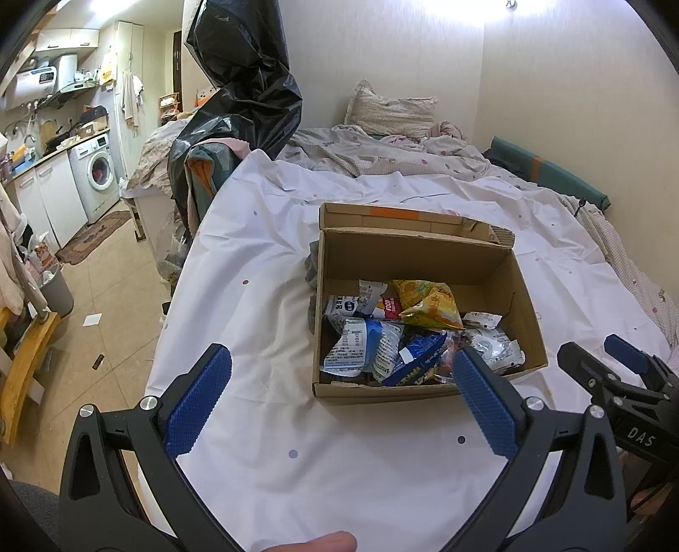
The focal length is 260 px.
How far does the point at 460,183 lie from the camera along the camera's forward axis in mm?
833

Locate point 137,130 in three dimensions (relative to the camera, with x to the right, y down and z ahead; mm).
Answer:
(-2351, -1645, 1988)

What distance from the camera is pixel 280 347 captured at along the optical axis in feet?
1.11

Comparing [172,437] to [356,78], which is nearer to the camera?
[172,437]

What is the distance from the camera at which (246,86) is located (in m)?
0.78

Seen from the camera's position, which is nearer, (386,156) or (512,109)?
(386,156)

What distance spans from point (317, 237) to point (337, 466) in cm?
42.9

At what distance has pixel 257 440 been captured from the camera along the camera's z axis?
0.23m

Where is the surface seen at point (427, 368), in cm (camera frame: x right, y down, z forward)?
(8.5, 9.4, 23.5)

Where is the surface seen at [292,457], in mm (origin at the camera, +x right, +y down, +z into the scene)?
(-51, 196, 222)

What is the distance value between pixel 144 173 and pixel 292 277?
2.114 feet

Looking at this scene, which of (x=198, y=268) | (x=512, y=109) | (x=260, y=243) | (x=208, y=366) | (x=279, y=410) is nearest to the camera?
(x=208, y=366)

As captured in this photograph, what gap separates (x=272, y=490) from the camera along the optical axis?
190mm

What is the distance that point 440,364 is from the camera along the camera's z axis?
10.21 inches

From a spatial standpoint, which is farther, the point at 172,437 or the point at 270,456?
the point at 270,456

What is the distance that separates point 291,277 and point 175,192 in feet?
1.41

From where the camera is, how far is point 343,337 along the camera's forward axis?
26.4cm

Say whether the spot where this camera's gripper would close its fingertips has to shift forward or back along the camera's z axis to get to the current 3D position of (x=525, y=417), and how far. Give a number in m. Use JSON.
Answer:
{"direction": "back", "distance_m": 0.074}

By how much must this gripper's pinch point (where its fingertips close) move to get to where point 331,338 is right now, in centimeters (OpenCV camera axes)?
(-1.2, 4.8, 19.2)

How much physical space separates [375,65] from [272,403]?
1.79 meters

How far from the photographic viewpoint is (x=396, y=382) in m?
0.23

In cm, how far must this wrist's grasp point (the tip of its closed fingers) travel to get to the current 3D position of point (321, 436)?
18.6

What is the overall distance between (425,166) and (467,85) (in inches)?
47.85

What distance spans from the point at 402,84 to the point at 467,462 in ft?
6.09

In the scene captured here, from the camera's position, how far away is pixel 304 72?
4.067 feet

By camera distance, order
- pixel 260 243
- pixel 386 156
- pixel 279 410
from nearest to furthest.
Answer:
pixel 279 410, pixel 260 243, pixel 386 156

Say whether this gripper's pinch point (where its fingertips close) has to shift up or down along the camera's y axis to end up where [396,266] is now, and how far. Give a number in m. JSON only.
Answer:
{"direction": "up", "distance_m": 0.043}
